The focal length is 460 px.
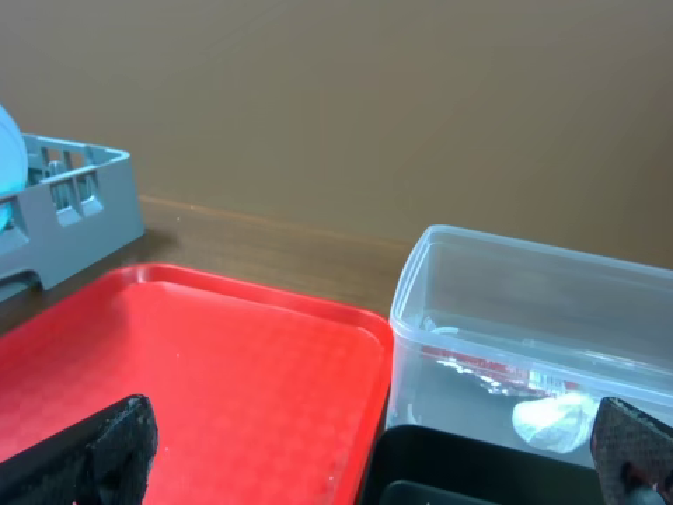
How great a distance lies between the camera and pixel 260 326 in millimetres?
430

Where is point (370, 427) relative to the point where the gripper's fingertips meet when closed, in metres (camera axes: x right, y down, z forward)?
(0.017, 0.087, 0.222)

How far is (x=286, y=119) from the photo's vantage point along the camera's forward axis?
607 millimetres

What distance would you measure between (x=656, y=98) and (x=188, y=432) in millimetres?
563

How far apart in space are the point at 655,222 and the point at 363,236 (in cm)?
36.9

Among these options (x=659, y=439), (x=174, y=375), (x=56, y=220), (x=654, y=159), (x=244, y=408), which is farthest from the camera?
(x=654, y=159)

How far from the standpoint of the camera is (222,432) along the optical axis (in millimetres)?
319

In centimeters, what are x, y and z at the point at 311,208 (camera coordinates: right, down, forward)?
(-3.3, -6.3, 65.0)

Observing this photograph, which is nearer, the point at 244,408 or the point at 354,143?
the point at 244,408

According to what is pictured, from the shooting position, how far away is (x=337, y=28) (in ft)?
1.775

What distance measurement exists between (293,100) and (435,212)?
236 mm

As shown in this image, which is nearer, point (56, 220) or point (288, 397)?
point (288, 397)

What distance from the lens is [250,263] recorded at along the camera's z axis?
545mm

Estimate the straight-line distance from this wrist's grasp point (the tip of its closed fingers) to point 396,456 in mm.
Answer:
212

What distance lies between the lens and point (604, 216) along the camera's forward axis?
21.21 inches

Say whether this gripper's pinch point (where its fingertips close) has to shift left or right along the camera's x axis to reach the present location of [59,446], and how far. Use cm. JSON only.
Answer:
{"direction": "left", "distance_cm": 5.0}

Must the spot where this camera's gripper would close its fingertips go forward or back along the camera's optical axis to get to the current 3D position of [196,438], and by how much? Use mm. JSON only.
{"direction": "forward", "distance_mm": 218}

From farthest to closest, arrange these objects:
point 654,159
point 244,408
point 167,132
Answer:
point 167,132, point 654,159, point 244,408

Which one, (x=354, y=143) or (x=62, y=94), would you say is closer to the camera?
(x=354, y=143)

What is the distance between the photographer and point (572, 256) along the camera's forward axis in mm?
378

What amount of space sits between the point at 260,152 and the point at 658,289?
49.6cm

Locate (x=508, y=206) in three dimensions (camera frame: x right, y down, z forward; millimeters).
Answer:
(221, -59, 569)

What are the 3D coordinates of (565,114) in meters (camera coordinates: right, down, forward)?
(0.267, -0.161, 0.506)

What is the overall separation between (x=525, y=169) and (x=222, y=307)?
38.9 cm

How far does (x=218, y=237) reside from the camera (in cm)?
59.7

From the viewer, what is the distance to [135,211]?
0.563 meters

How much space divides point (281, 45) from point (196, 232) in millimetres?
259
